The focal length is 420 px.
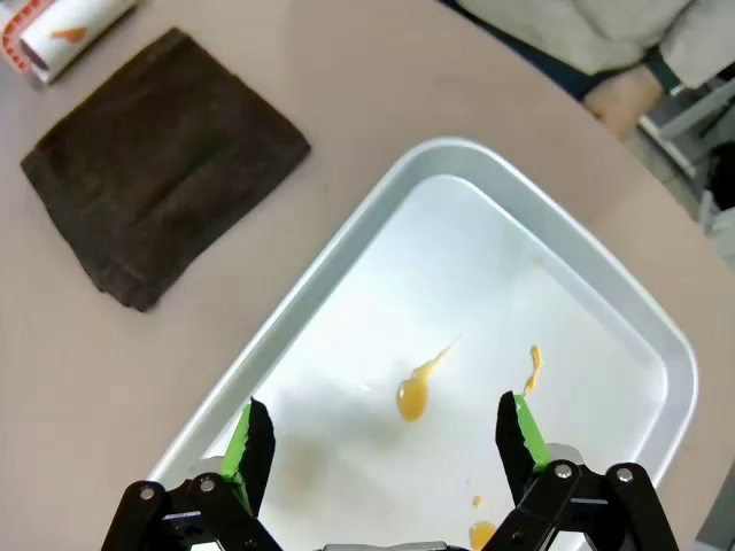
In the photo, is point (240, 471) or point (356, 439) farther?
point (356, 439)

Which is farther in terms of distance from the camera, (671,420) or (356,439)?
(671,420)

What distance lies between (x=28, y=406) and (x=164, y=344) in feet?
0.399

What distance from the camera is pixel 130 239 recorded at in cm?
22.7

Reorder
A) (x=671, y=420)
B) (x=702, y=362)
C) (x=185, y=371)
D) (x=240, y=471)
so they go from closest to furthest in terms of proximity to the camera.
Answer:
(x=240, y=471), (x=185, y=371), (x=671, y=420), (x=702, y=362)

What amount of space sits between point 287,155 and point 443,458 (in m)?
0.214

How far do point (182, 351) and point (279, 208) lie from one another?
0.353 ft

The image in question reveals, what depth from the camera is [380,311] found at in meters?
0.253

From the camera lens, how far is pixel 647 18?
0.280 metres

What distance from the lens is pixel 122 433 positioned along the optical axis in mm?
220

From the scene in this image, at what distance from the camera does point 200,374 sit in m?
0.234

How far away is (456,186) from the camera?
274mm

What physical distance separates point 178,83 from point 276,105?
74mm

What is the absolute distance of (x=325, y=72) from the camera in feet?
0.917

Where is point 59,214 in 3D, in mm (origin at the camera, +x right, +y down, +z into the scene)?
(-204, -47, 222)

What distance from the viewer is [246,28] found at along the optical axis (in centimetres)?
27.9

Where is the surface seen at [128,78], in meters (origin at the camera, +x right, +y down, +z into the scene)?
(-0.179, -0.154, 0.250)

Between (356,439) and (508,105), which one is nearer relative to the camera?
(356,439)

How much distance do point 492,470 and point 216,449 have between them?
0.172m

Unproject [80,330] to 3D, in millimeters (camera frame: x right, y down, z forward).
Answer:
(-186, 29, 227)

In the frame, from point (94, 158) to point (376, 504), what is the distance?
0.290 meters

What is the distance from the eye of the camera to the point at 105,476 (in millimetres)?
213

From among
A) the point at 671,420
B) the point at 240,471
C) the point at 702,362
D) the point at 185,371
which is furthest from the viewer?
the point at 702,362
